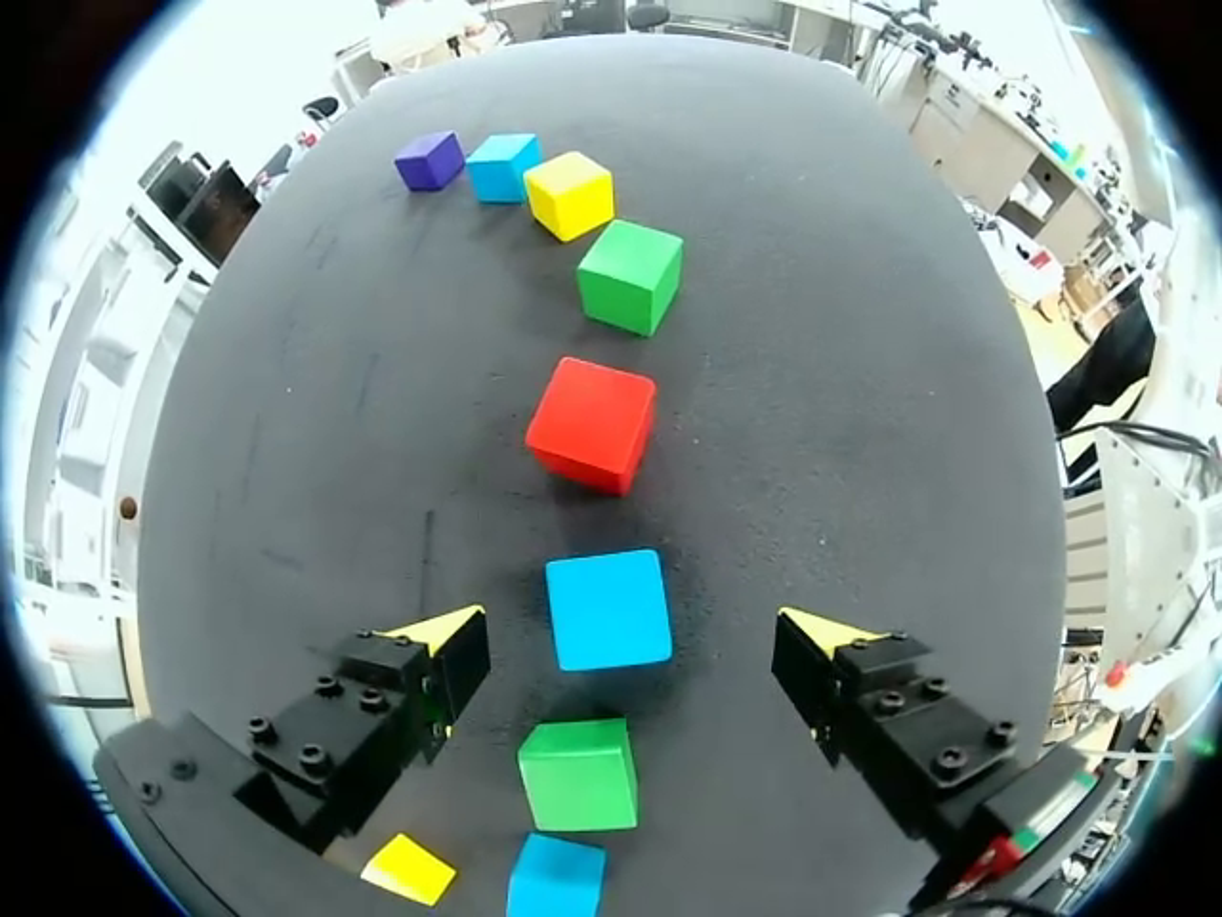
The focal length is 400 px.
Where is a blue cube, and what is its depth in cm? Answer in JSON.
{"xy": [608, 608], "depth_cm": 10.1}
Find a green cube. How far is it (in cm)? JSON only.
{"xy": [577, 774], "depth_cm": 8.9}
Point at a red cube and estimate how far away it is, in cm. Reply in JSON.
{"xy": [594, 423], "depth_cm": 11.4}
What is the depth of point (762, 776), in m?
0.109
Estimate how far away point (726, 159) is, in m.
0.189
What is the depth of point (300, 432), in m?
0.148
